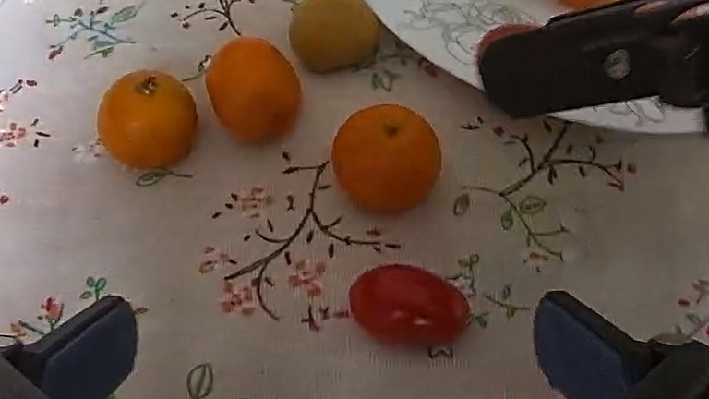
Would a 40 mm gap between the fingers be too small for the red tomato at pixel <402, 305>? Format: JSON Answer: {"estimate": false}
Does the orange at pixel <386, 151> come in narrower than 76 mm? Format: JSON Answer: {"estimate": true}
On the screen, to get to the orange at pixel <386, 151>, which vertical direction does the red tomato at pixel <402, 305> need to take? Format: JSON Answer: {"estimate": "up"}
